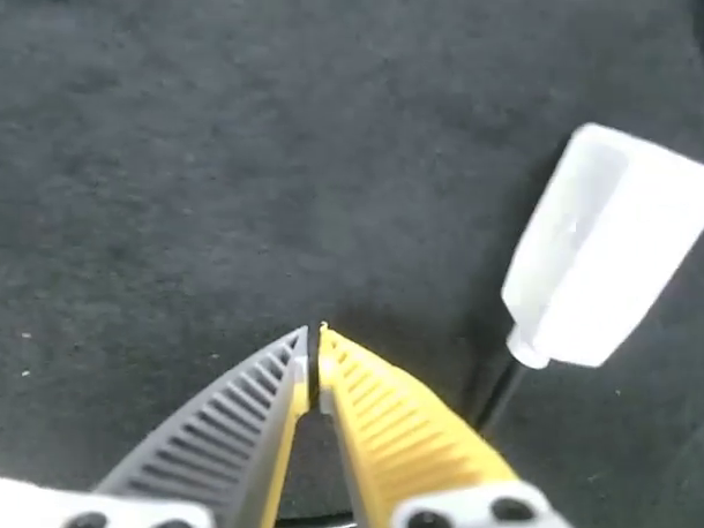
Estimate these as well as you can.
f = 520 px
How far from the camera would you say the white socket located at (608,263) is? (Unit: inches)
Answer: approximately 4.3 in
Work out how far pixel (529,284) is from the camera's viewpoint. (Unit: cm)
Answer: approximately 12.5 cm
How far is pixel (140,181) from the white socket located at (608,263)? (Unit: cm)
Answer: approximately 10.8 cm
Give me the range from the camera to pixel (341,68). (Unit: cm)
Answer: approximately 11.8 cm
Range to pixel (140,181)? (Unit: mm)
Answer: approximately 128 mm
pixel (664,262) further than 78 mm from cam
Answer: yes
